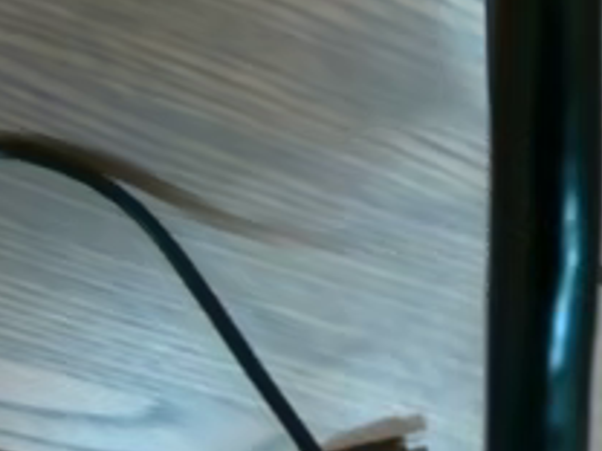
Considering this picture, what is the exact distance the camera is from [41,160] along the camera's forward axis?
0.924 feet

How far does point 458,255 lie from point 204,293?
3.01 inches

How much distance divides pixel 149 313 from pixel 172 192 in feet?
0.129

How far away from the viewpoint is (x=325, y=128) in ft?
0.900

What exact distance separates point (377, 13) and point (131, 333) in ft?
0.396

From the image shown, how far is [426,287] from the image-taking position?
290 millimetres

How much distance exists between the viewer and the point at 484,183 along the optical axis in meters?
0.276

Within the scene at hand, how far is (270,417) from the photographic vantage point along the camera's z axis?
0.308 m

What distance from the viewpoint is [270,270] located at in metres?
0.290

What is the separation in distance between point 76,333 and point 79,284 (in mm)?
16

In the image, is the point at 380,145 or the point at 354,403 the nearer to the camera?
the point at 380,145

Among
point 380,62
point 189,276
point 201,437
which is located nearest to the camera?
point 380,62

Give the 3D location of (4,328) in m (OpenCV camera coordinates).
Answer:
(-0.083, 0.031, 0.301)

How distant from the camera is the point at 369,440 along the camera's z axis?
31.0 centimetres

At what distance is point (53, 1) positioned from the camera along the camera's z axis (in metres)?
0.267

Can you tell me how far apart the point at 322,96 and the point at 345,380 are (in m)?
0.091

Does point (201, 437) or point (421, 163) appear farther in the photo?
point (201, 437)

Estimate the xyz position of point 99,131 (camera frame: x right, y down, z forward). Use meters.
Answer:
(-0.052, -0.025, 0.278)

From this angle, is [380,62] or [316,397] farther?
[316,397]

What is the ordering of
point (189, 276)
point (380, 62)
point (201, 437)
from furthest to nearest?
point (201, 437), point (189, 276), point (380, 62)

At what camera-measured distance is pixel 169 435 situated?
31.2 cm

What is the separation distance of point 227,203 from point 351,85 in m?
0.050

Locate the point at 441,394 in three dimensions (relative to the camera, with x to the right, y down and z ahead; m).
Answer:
(0.045, 0.055, 0.302)
